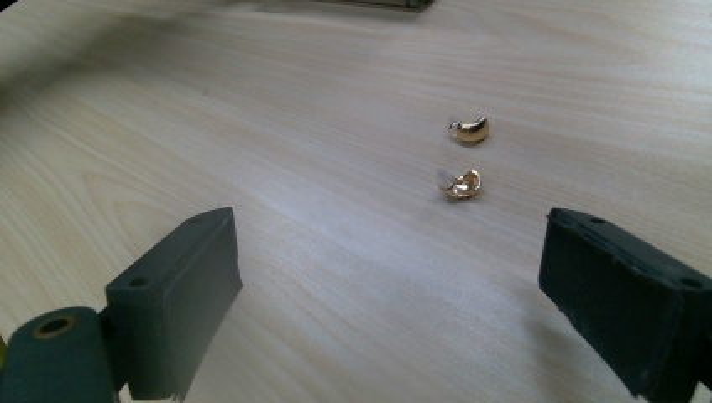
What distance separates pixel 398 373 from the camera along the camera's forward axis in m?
0.110

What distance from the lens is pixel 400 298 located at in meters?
0.123

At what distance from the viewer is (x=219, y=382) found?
122mm

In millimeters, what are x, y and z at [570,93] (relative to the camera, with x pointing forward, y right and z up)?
(151, 89, 45)

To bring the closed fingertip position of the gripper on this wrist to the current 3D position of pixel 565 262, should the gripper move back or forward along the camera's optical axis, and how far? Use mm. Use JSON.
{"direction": "back", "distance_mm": 28}

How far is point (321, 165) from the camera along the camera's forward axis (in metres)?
0.164

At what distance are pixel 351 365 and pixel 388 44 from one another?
162 millimetres

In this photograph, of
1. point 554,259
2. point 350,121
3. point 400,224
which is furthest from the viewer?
point 350,121

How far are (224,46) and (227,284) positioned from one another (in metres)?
0.202

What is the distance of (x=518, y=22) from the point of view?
0.182 m

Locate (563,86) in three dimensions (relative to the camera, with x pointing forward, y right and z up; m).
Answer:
(0.154, 0.088, 0.049)

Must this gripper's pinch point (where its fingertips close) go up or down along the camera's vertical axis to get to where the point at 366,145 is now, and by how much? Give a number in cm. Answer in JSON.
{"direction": "up", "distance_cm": 3.1}

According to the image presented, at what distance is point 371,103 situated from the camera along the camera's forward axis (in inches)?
6.98

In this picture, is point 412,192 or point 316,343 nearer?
point 316,343

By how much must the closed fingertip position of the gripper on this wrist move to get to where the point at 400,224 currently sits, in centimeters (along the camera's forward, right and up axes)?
(2.5, 0.8, -0.2)

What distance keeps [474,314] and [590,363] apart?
0.106ft

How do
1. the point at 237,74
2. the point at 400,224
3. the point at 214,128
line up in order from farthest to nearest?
the point at 237,74
the point at 214,128
the point at 400,224

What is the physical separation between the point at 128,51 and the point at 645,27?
32.4 cm

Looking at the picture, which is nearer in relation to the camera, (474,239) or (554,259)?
(554,259)

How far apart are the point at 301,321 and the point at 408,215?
2.15 inches

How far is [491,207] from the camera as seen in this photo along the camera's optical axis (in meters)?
0.133

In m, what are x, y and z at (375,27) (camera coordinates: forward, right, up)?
(0.211, 0.011, 0.100)

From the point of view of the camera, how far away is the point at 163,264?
0.067m

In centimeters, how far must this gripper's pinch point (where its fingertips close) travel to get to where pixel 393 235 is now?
2.5

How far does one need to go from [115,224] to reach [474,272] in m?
0.166

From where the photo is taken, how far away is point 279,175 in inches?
6.56

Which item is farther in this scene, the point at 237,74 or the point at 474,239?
the point at 237,74
